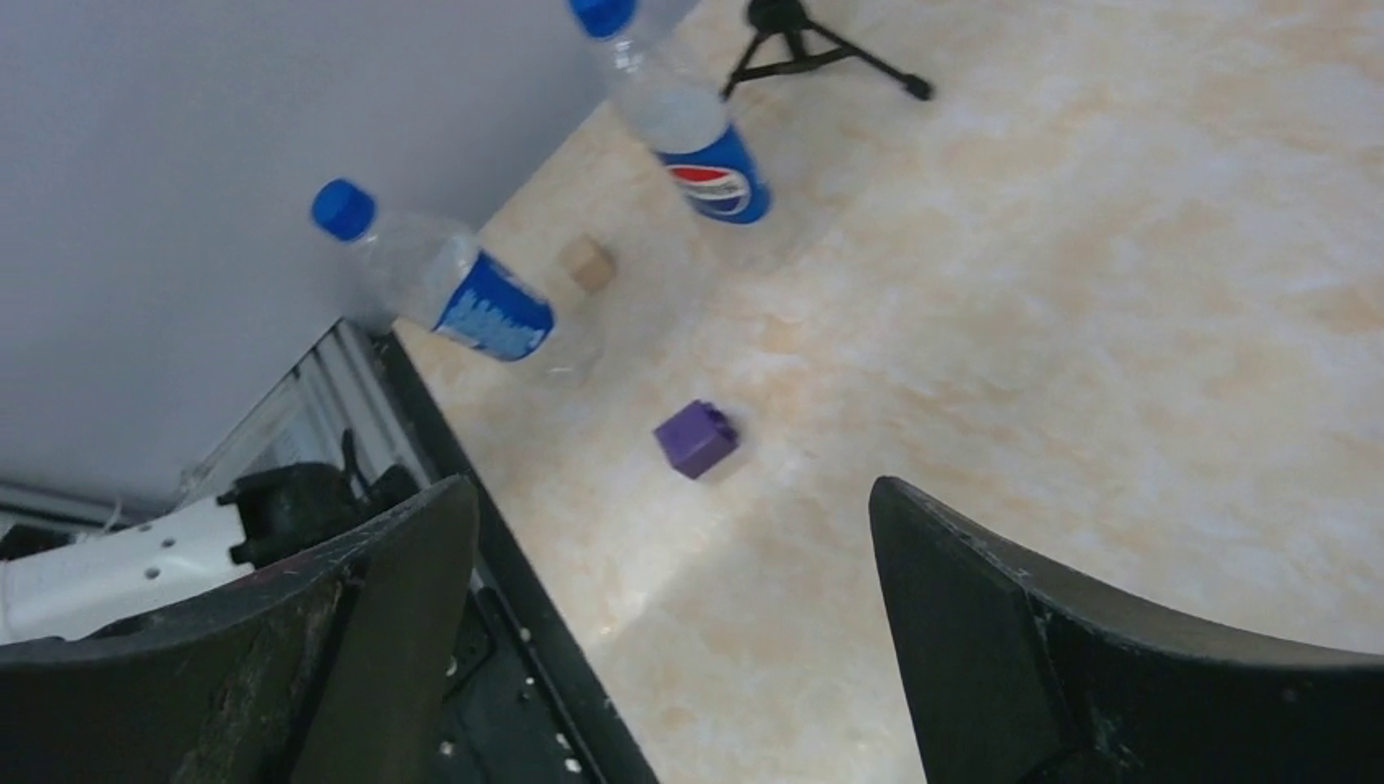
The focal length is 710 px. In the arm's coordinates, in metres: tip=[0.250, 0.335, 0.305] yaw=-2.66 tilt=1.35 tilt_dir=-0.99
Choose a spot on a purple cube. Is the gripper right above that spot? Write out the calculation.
Purple cube: pixel (699, 436)
Where the gripper would land: (900, 650)
Gap right in the image ≈ -0.104 m
Gap up in the image ≈ 0.132 m
Image right, in the arm's axes = (cos(yaw), sin(yaw)) = (cos(-2.66), sin(-2.66)) = (-0.886, -0.463)
Image up, in the arm's axes = (-sin(yaw), cos(yaw)) = (0.463, -0.886)
Move = gap right * image right + gap up * image up = -0.104 * (-0.886, -0.463) + 0.132 * (0.463, -0.886) = (0.153, -0.069) m
Goal = tip + move = (0.250, 0.335) + (0.153, -0.069) = (0.403, 0.266) m
Length of the move = sqrt(0.153^2 + (-0.069)^2) = 0.168 m
Lined up (within 0.02 m)? 0.168 >= 0.02, so no
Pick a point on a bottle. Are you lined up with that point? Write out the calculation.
Bottle: pixel (444, 285)
Where the gripper would land: (900, 650)
Gap right in the image ≈ -0.221 m
Gap up in the image ≈ 0.207 m
Image right, in the arm's axes = (cos(yaw), sin(yaw)) = (cos(-2.66), sin(-2.66)) = (-0.886, -0.463)
Image up, in the arm's axes = (-sin(yaw), cos(yaw)) = (0.463, -0.886)
Move = gap right * image right + gap up * image up = -0.221 * (-0.886, -0.463) + 0.207 * (0.463, -0.886) = (0.292, -0.081) m
Goal = tip + move = (0.250, 0.335) + (0.292, -0.081) = (0.542, 0.254) m
Length of the move = sqrt(0.292^2 + (-0.081)^2) = 0.303 m
Lined up (within 0.02 m)? 0.303 >= 0.02, so no
